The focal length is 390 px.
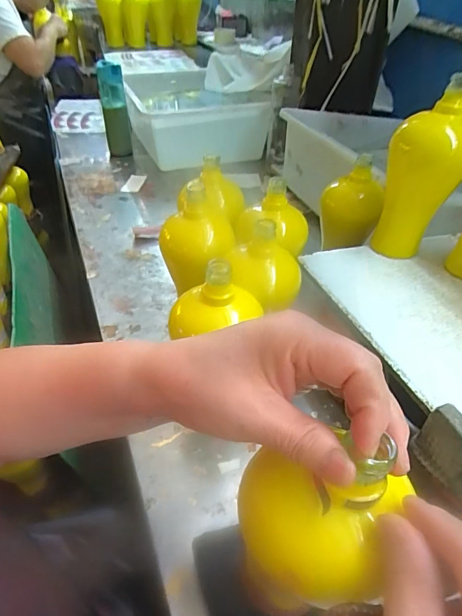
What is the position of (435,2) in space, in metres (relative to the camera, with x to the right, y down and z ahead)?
(0.532, -0.758, 1.243)

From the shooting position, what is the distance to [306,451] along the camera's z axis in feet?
0.57

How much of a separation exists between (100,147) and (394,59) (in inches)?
34.72

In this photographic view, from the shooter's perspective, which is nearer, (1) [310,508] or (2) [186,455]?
(1) [310,508]

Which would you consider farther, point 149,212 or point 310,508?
point 149,212

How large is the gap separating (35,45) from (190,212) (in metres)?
1.18

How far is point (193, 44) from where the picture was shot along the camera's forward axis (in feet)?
5.59

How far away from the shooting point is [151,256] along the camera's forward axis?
82.6cm

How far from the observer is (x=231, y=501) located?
41.3 cm

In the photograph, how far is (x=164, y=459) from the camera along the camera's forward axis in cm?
44.8

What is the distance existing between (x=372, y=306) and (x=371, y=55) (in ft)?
2.61

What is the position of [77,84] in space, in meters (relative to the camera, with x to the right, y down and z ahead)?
(-0.554, -0.749, 1.576)

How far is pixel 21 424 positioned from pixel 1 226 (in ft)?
1.96

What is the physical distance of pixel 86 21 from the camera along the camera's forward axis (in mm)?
1626

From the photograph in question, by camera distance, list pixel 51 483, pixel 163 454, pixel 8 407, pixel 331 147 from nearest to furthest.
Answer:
pixel 8 407 → pixel 163 454 → pixel 51 483 → pixel 331 147

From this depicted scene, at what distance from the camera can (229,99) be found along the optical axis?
46.89 inches

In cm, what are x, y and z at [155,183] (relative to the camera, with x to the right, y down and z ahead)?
(-20.1, -29.6, 110.2)

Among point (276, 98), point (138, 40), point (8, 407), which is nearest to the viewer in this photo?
point (8, 407)

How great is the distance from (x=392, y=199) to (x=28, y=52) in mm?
1318

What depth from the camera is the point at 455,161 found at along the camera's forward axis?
0.54 meters

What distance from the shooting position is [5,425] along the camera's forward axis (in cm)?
27.8

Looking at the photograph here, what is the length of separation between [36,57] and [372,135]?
1099 mm

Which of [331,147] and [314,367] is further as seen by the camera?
[331,147]
